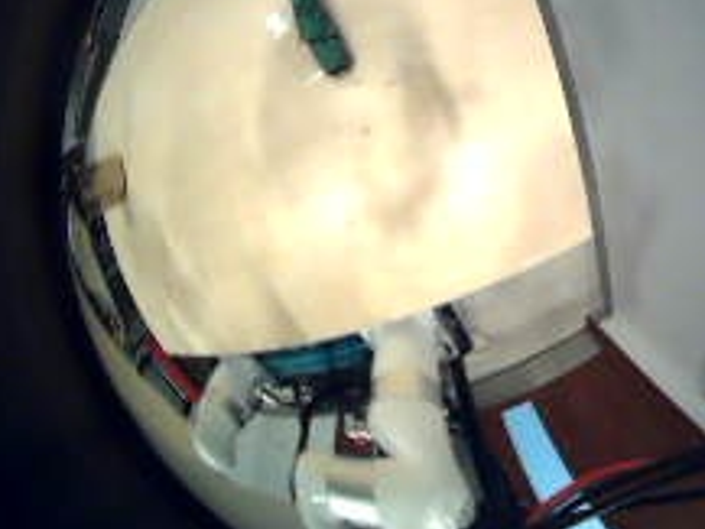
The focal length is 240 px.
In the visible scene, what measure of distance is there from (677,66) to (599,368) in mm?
1777

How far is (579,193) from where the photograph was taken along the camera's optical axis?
22.4cm

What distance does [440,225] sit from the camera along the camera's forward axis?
0.302 m

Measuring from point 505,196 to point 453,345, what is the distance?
12.84 inches

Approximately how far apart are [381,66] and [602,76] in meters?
0.898

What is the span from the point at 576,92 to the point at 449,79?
0.982 metres

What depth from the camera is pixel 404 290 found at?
36.2cm

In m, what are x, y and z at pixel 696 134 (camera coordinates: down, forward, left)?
(-0.250, 0.105, -0.800)

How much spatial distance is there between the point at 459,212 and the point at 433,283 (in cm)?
11.1

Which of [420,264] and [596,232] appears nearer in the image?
[420,264]

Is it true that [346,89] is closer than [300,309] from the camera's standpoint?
Yes

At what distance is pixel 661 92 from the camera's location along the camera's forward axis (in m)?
0.153

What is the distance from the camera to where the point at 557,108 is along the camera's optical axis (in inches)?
7.13

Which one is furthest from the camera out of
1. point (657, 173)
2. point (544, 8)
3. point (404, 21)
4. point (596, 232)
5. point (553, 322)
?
point (553, 322)

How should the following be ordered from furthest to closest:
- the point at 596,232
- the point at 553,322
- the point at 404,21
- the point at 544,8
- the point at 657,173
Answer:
the point at 553,322
the point at 596,232
the point at 544,8
the point at 657,173
the point at 404,21

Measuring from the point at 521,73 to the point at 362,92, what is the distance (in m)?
0.201

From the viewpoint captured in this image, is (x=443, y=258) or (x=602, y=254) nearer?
(x=443, y=258)

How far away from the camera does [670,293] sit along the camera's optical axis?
1.445 ft

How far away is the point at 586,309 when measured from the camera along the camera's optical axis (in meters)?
1.223

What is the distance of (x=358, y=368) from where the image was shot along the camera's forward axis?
53.9 centimetres

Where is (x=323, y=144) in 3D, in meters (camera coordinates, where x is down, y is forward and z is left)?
(-0.137, 0.295, 0.045)

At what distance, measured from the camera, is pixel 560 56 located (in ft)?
1.689

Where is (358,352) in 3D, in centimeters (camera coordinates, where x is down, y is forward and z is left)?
(16.9, 51.7, -0.1)
